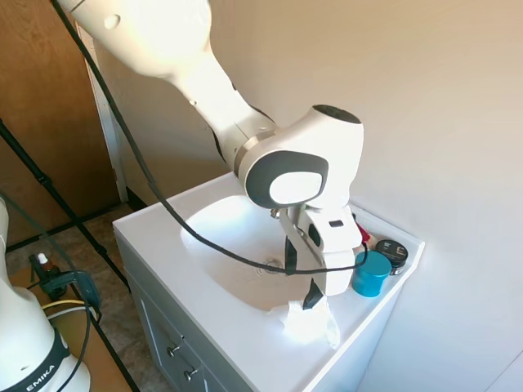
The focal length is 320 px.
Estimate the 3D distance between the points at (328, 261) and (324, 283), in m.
0.041
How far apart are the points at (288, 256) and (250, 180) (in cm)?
27.3
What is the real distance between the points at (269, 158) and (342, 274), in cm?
20.6
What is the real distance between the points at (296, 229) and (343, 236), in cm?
11.9
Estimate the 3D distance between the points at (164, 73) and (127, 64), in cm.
3.3
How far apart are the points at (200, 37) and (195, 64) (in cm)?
7.4
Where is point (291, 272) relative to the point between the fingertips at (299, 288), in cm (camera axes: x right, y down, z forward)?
-1.3, -2.4, 2.9
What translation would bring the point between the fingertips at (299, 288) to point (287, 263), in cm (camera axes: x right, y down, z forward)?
-2.2, -4.4, 1.8
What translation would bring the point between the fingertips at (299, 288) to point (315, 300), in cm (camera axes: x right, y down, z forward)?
2.0, 0.5, -5.4
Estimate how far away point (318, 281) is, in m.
0.483
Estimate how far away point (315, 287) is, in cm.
51.4
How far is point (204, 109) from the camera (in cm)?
42.6
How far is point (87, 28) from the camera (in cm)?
26.0
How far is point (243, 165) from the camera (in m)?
0.396
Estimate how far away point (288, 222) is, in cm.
57.5
